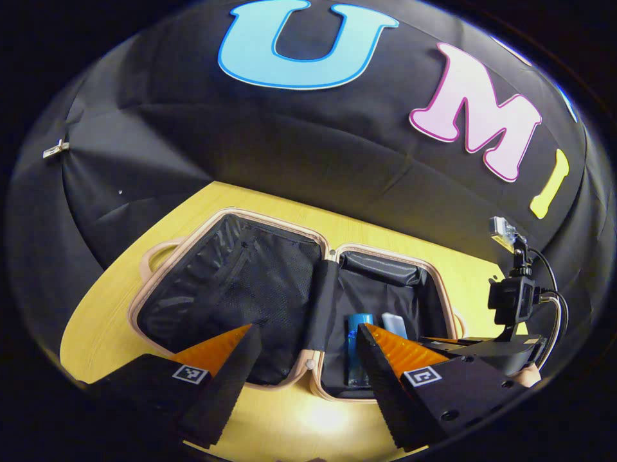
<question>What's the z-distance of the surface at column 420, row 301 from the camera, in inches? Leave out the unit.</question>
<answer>13.7</answer>
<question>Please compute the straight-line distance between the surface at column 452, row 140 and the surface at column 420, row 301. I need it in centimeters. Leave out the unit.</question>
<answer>37.7</answer>
